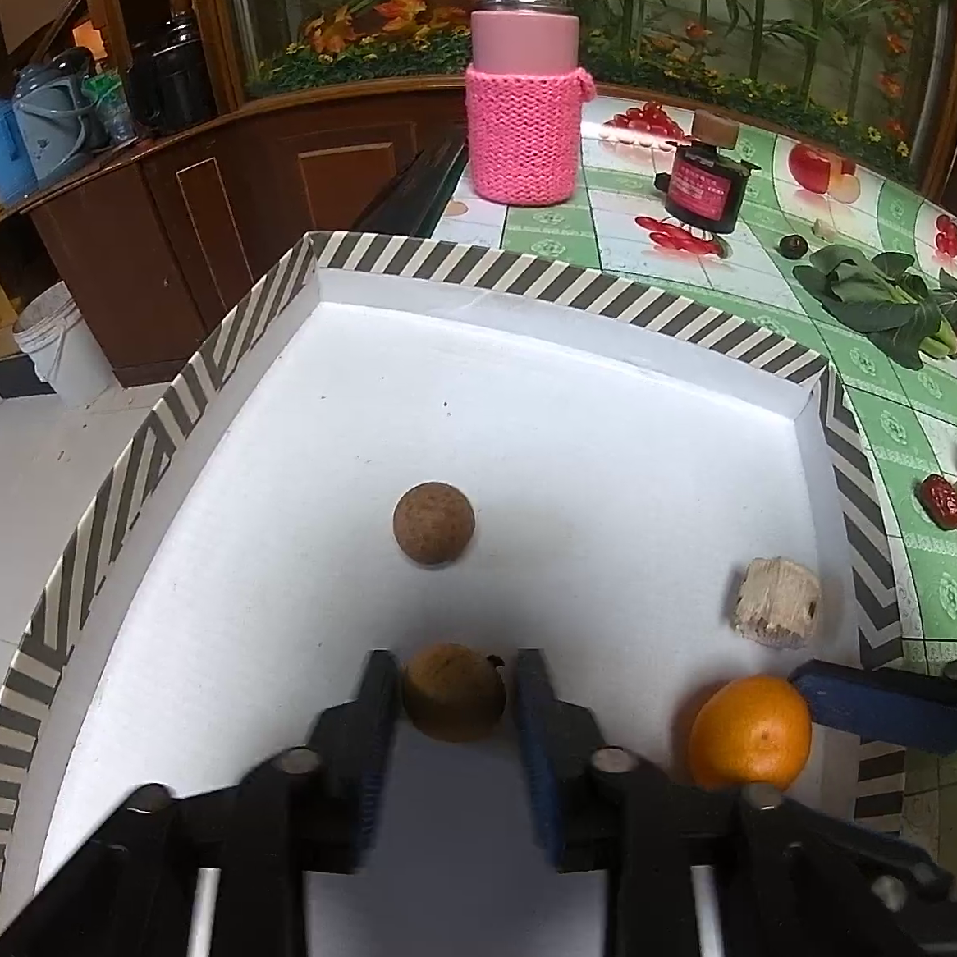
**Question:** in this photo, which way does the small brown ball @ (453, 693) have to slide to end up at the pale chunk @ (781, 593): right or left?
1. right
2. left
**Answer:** 1

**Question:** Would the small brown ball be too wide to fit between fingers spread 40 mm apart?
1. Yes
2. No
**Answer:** 2

